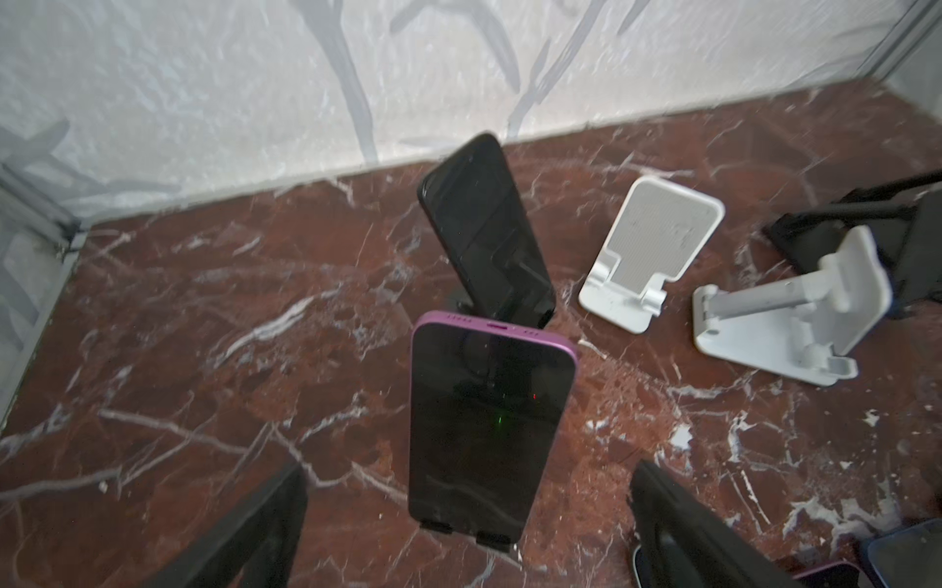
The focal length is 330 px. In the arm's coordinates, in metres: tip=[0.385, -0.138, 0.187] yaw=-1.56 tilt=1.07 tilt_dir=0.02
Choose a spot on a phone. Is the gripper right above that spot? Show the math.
Phone: pixel (469, 197)
Going straight down, the gripper lands at: (472, 504)
Offset right in the image ~ 0.000 m
Offset up in the image ~ 0.152 m
Image right, in the arm's axes = (cos(yaw), sin(yaw)) = (cos(-1.56), sin(-1.56)) = (0.011, -1.000)
Image up, in the arm's axes = (-sin(yaw), cos(yaw)) = (1.000, 0.011)
Move = offset right * image right + offset up * image up = 0.000 * (0.011, -1.000) + 0.152 * (1.000, 0.011) = (0.152, 0.002) m
Target = tip + move = (0.385, -0.138) + (0.152, 0.002) = (0.537, -0.136) m
Length of the move = sqrt(0.152**2 + 0.002**2) = 0.152 m
Lined up (within 0.02 m)? 0.152 >= 0.02, so no
